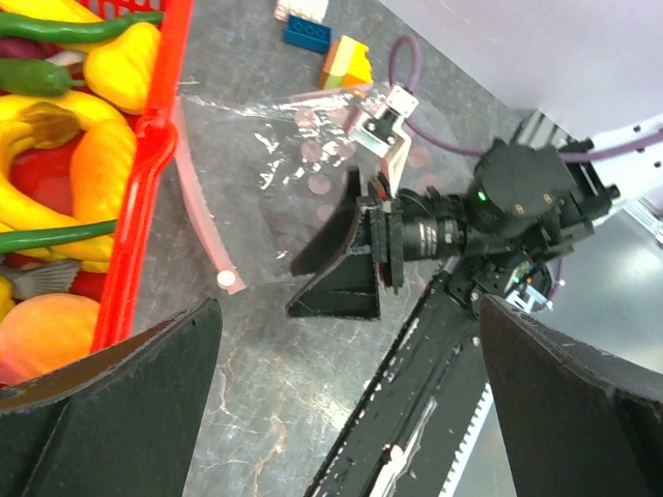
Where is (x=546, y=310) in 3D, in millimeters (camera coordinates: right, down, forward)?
(287, 82, 581)

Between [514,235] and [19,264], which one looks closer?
[514,235]

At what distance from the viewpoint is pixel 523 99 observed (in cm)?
73.2

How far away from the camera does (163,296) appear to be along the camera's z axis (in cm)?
43.9

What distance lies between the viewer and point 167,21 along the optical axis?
10.78 inches

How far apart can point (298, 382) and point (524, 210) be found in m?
0.272

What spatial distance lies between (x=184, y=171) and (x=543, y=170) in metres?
0.332

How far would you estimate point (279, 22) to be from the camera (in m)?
0.623

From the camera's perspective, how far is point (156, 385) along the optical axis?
0.103 meters

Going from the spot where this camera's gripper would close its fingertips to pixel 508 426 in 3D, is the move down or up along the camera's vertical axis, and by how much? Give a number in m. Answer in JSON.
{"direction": "down", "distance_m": 0.029}

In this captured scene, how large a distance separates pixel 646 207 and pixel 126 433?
0.875 meters

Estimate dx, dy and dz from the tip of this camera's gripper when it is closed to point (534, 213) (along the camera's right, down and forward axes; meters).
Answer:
(0.135, -0.043, 0.155)

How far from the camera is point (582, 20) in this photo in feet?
1.987

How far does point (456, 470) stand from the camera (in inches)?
18.15

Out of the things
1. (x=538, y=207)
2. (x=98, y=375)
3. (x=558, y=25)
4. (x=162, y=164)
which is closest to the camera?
(x=98, y=375)

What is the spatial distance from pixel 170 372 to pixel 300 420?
1.161 feet

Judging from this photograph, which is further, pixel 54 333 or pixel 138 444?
pixel 54 333

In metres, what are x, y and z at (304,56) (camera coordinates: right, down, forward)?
(-0.037, -0.263, 0.614)

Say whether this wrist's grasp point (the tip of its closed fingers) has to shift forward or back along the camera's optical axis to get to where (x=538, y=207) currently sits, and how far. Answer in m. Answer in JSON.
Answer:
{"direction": "forward", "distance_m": 0.156}

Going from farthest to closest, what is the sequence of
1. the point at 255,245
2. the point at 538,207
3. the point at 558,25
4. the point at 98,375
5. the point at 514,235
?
1. the point at 558,25
2. the point at 255,245
3. the point at 514,235
4. the point at 538,207
5. the point at 98,375

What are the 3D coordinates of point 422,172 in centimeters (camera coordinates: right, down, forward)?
(12.4, -10.4, 60.5)

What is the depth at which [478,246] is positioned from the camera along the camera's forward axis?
0.379 m

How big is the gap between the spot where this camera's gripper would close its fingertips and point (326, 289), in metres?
0.214

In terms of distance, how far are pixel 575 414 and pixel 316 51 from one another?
0.621 meters

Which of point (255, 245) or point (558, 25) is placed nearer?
point (255, 245)

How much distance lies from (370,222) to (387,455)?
259mm

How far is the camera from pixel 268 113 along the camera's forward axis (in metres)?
0.559
